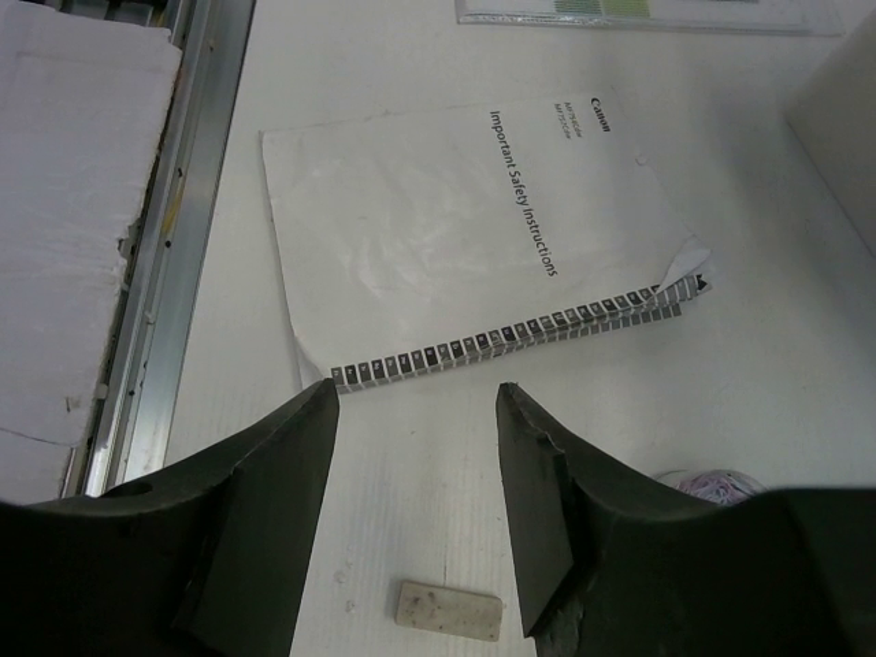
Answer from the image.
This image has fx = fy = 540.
Prompt: from the fingertips, is the rail located at column 178, row 247 under 13 inches away
Yes or no?
Response: yes

Prompt: Are the gripper fingertips closer than 5 inches to the eraser located at column 449, row 609? Yes or no?
Response: no

